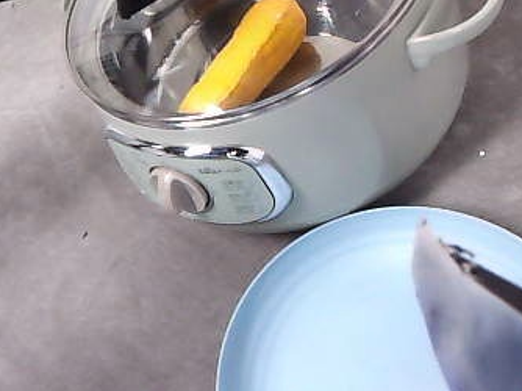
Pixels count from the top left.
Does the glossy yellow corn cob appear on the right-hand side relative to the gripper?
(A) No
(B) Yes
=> B
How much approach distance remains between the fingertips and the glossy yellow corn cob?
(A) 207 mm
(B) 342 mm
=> B
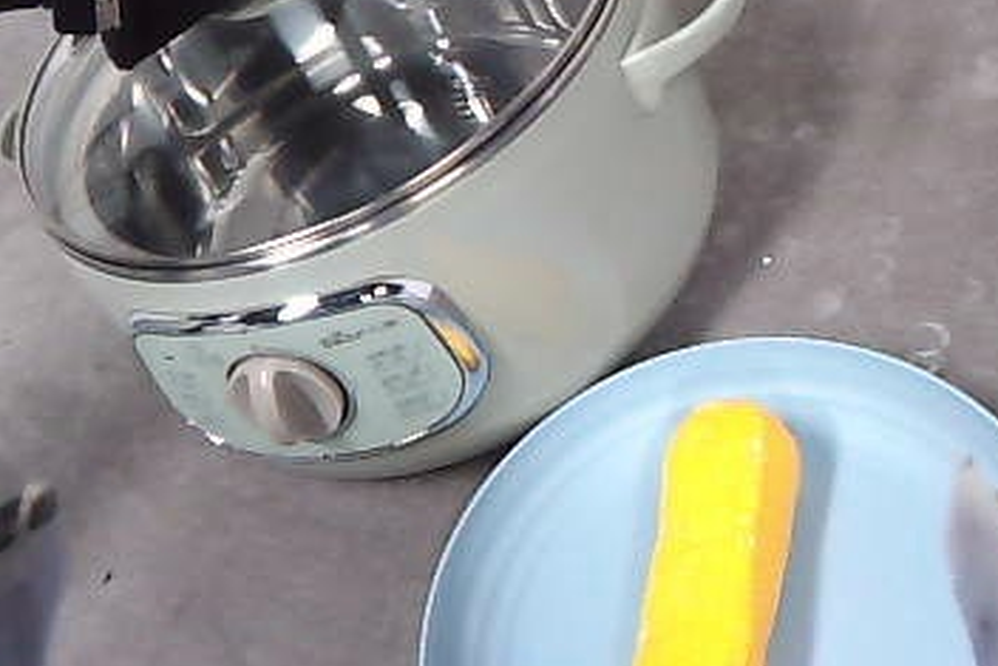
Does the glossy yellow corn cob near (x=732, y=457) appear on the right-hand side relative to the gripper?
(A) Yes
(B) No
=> A
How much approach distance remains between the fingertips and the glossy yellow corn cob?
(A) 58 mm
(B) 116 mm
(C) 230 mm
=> C
